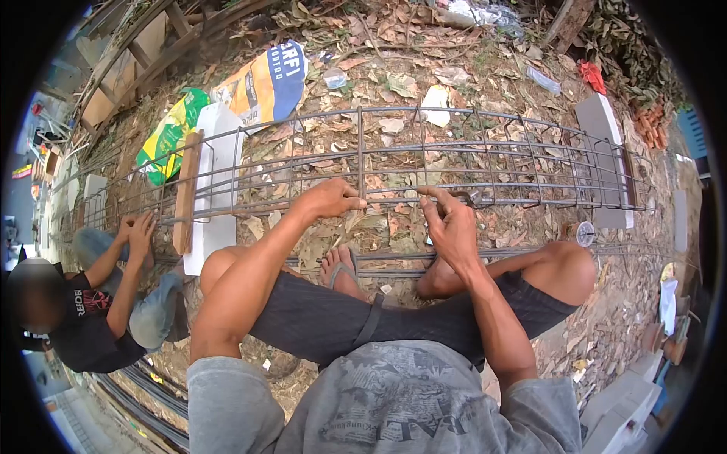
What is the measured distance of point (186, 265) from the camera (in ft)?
1.860

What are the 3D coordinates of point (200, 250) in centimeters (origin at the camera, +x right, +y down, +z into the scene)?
(-47.5, 3.2, 56.7)

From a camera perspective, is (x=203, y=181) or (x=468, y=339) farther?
(x=203, y=181)

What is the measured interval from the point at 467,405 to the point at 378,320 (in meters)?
0.273

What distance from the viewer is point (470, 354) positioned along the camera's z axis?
41.4cm

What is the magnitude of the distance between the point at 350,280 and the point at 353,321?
23.0 centimetres

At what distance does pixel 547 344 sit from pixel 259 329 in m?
1.039

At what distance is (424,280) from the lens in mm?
644

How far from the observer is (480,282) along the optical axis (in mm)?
322

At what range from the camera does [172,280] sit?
60.3 centimetres

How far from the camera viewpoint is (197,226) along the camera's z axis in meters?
0.563

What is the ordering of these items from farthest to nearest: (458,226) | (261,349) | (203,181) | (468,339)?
(261,349) → (203,181) → (468,339) → (458,226)

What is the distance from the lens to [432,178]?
27.59 inches

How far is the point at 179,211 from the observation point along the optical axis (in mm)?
506

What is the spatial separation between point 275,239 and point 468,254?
290mm

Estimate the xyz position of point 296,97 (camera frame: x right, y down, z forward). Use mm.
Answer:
(-230, -507, 690)

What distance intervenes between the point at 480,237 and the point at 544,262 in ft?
1.238

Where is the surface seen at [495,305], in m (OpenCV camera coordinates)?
(0.214, 0.104, 0.316)

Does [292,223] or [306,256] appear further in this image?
[306,256]

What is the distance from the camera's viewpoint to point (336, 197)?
38.3 centimetres

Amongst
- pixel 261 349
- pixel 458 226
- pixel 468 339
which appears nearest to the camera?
pixel 458 226

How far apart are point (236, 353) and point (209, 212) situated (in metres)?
0.480
